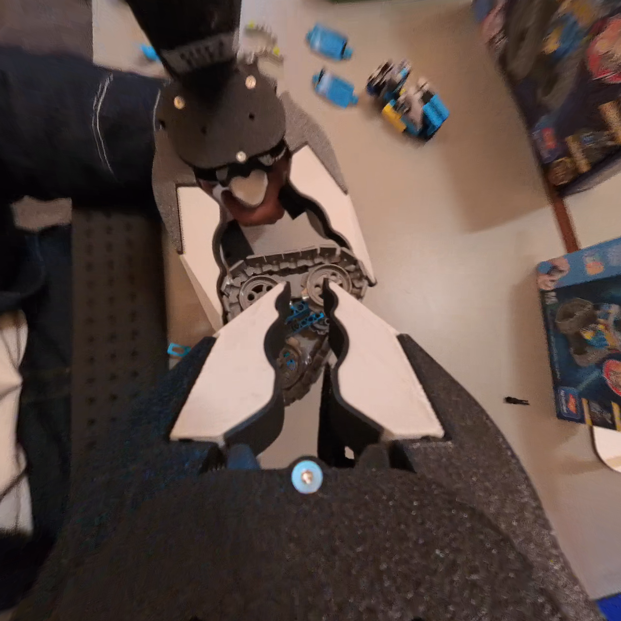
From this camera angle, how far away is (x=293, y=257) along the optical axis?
17.4cm

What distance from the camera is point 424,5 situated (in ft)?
1.269

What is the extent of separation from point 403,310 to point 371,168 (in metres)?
0.192

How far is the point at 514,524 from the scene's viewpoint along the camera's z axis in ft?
0.158

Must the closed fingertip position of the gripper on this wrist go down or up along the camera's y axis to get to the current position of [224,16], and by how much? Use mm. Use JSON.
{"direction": "up", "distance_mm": 108}

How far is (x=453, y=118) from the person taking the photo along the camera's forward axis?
35.7 centimetres

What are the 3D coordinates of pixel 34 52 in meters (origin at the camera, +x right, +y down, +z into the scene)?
(-0.264, -0.247, 0.250)

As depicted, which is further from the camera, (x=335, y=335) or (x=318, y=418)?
(x=318, y=418)

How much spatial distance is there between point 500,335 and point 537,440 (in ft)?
0.398

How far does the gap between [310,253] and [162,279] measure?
0.224 meters

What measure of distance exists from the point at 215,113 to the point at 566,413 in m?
0.432

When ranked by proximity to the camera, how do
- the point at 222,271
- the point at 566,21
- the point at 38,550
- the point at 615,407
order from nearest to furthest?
the point at 222,271 → the point at 615,407 → the point at 566,21 → the point at 38,550

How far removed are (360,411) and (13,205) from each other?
0.565 m

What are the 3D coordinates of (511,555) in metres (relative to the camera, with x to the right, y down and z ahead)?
(0.032, 0.039, 0.042)

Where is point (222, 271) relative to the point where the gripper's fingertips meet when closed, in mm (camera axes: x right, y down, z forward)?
(-56, -10, 15)

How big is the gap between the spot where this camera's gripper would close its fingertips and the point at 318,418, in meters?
0.198

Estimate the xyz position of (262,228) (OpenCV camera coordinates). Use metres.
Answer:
(-0.060, -0.104, 0.330)

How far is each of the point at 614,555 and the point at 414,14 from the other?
0.725 meters

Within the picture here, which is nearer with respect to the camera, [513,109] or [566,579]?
[566,579]

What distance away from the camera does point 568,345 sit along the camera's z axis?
289 mm

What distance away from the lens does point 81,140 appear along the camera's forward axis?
0.248 meters

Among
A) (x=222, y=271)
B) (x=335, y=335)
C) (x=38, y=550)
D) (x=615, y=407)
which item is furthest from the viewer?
(x=38, y=550)

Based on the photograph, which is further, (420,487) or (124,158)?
(124,158)

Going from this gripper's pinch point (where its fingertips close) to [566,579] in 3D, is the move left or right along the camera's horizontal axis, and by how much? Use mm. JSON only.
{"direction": "right", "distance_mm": 42}

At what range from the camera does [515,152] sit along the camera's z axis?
35.0cm

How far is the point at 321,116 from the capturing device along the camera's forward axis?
356 millimetres

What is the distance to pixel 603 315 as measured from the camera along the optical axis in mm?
259
